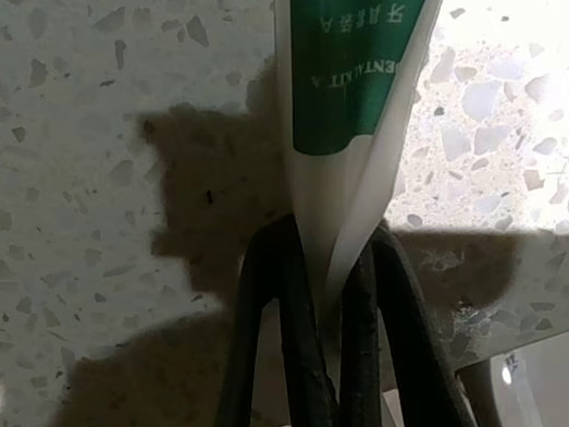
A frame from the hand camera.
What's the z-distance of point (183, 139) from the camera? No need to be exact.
Roughly 12 centimetres.
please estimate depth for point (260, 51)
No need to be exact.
Roughly 11 centimetres.
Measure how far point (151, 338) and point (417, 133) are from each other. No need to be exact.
Roughly 6 centimetres.
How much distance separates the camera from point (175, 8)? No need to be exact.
Roughly 11 centimetres.
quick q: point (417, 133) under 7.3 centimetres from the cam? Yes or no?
No.
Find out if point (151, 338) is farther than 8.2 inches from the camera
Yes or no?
No.
